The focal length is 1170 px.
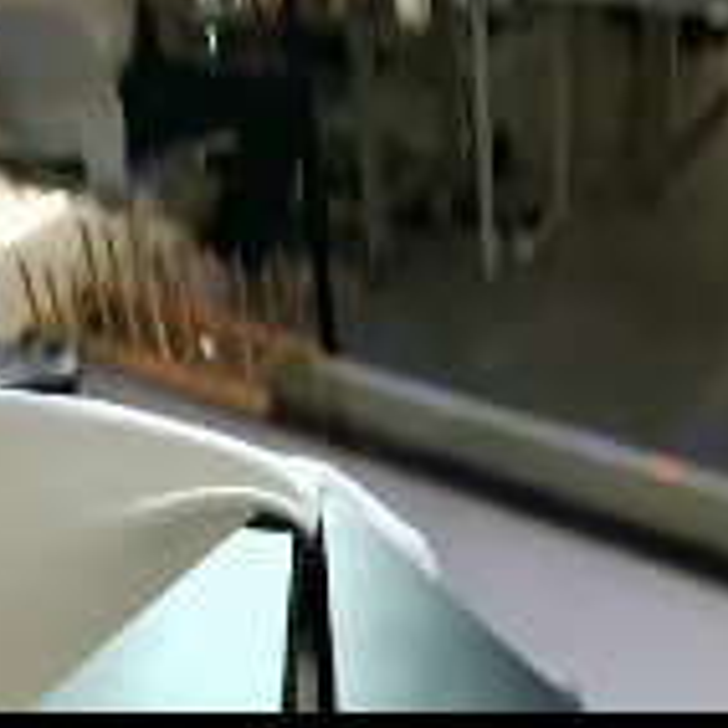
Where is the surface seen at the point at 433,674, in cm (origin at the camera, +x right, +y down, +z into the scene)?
(0.6, 2.9, 11.2)

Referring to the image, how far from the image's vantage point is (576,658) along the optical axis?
2.819 feet

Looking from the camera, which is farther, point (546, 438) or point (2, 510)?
point (546, 438)

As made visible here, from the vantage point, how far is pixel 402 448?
3.443 ft

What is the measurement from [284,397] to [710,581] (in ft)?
1.300

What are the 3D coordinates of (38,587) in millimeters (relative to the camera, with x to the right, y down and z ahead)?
(-43, 29, 152)

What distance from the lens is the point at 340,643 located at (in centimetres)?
12.1

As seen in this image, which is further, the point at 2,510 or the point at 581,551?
the point at 581,551

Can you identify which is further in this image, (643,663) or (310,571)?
(643,663)

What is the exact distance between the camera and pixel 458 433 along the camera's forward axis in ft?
3.398

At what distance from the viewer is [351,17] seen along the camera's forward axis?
2.756m

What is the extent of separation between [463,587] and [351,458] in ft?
0.583

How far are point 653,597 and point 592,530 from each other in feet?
0.253

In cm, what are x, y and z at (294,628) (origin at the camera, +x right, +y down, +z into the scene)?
(-0.8, 3.0, 13.3)

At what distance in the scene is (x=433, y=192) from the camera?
3.121 m

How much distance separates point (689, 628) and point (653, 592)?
0.126ft

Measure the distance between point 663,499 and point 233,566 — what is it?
86.9 centimetres

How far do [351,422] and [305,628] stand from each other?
0.929m

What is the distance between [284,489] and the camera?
0.493 ft

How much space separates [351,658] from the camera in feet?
0.384

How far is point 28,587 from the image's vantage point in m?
0.152
